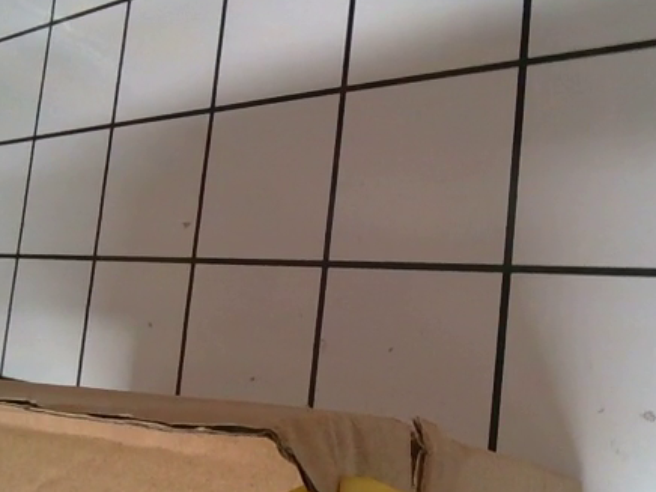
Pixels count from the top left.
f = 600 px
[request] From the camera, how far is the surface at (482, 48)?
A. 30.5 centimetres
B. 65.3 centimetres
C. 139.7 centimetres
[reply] A
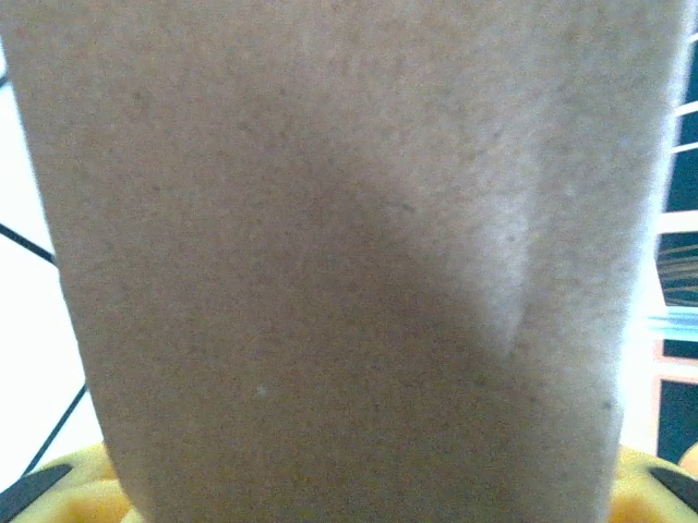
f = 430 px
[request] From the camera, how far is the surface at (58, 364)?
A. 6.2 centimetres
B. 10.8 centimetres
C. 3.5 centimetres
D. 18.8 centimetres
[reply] D
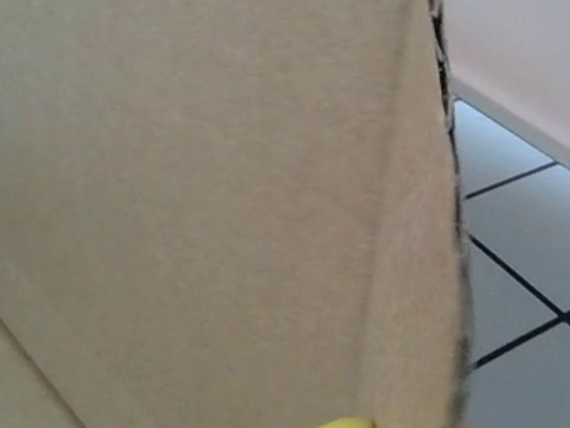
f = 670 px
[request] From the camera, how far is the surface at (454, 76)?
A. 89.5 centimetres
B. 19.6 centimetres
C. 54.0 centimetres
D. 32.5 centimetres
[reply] C
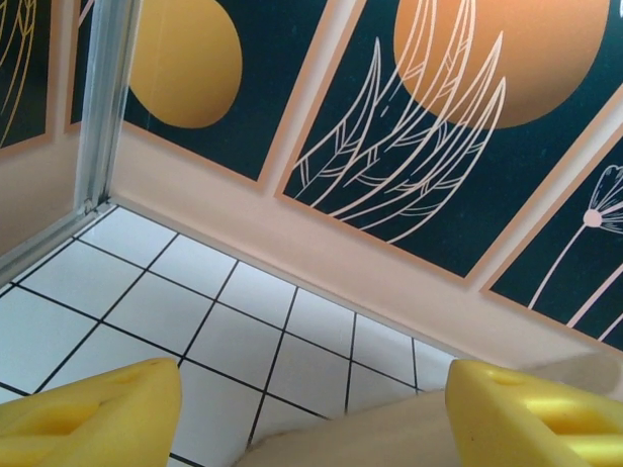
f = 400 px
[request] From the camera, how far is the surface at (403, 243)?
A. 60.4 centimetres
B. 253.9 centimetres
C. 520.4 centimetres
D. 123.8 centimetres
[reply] A
